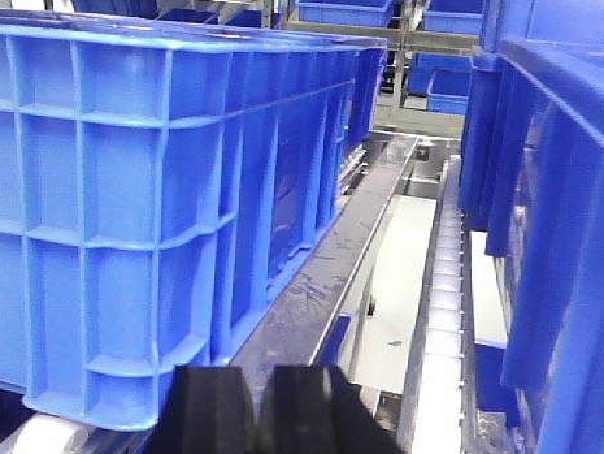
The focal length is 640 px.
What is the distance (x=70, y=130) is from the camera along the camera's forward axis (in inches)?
9.40

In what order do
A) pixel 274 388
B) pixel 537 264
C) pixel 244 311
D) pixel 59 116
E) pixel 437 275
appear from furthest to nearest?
pixel 437 275
pixel 244 311
pixel 537 264
pixel 59 116
pixel 274 388

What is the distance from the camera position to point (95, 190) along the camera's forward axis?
24.7 centimetres

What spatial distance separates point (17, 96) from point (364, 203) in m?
0.428

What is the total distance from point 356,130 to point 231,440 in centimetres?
78.0

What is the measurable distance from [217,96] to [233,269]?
10.5 cm

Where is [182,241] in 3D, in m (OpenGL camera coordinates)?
(-0.050, -0.006, -0.265)

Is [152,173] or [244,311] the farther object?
[244,311]

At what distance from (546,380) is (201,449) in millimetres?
213

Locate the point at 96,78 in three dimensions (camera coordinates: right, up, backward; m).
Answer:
(-0.075, 0.054, -0.231)

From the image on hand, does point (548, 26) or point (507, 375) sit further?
point (548, 26)

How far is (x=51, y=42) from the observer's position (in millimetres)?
228

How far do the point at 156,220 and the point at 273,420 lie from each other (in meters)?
0.166

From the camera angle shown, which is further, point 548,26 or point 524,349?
point 548,26

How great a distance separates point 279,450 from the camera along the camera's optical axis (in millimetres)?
89

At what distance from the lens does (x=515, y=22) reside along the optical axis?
2.221 ft

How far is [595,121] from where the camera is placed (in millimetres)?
188

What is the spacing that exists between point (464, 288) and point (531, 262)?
22.4 centimetres

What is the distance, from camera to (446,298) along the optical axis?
0.509m

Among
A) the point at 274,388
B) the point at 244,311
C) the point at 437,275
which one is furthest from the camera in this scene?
the point at 437,275

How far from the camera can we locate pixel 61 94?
9.25 inches

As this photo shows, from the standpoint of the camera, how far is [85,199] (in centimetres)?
24.2

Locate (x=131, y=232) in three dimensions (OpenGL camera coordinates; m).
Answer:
(-0.068, -0.002, -0.252)
